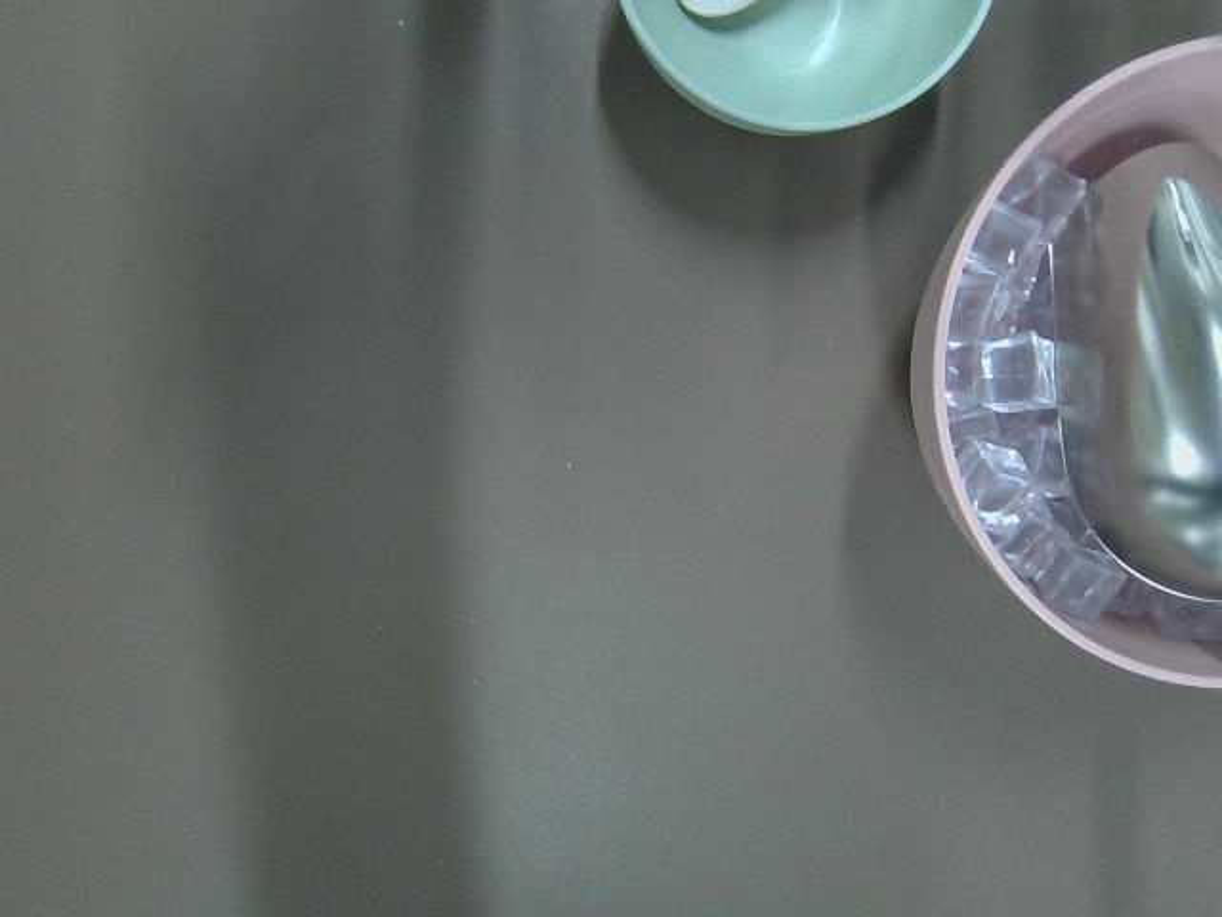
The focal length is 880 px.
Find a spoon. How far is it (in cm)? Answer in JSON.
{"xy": [1138, 291], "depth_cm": 28.6}
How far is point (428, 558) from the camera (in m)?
0.353
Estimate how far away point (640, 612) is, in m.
0.357
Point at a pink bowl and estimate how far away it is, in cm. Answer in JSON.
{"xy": [1165, 96], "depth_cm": 28.0}
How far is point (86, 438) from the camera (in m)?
0.344
